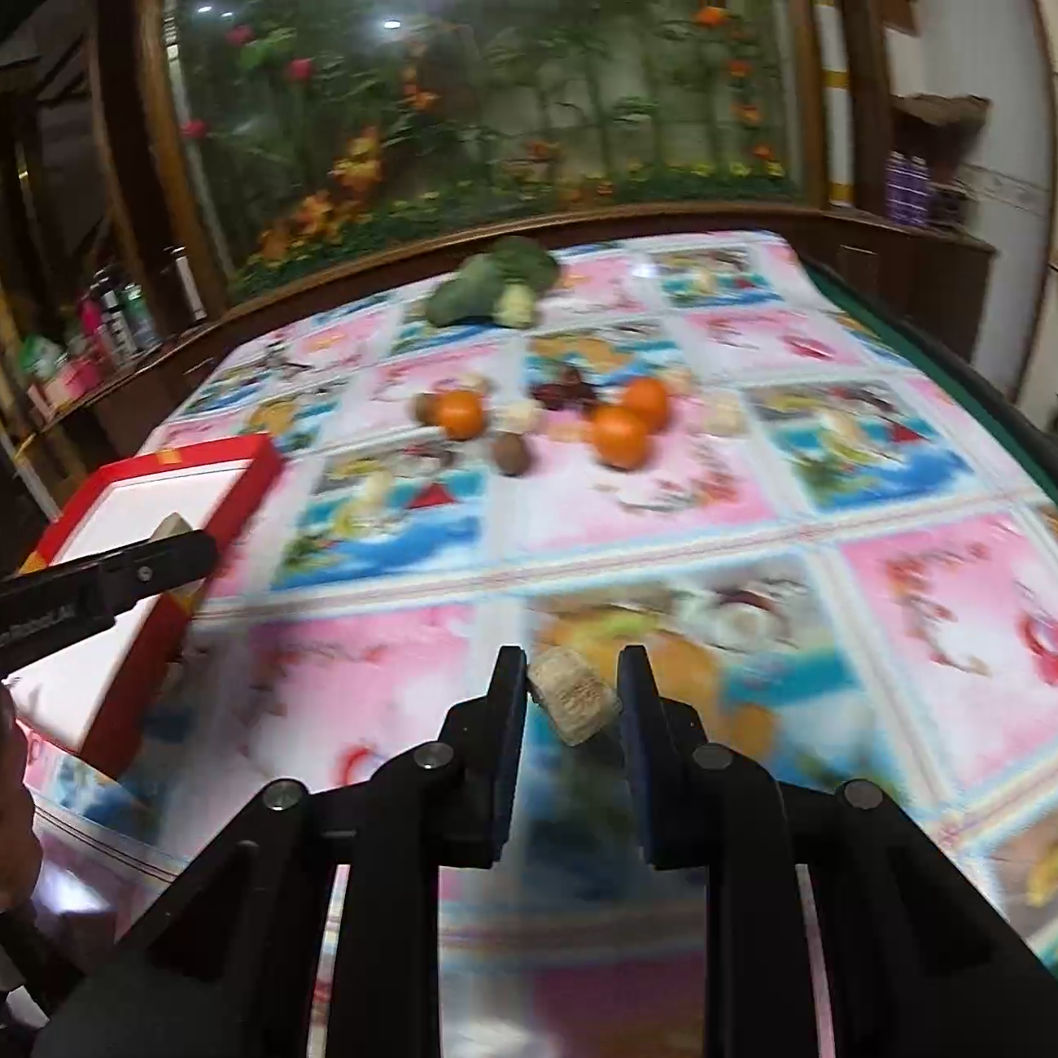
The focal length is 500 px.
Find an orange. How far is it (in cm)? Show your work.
Position in the image: (644, 398)
Opposite edges: (629, 382), (669, 419)
Size in the image = √((669 - 629)² + (419 - 382)²) = 54 px
True size ≈ 3.0 cm
Distance = focal length · true size / size in the image = 500 · 3.0 / 54 = 27.8 cm
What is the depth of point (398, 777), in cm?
7.0
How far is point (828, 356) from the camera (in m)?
0.327
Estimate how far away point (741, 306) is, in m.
0.416
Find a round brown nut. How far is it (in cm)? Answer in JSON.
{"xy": [513, 456], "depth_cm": 25.3}
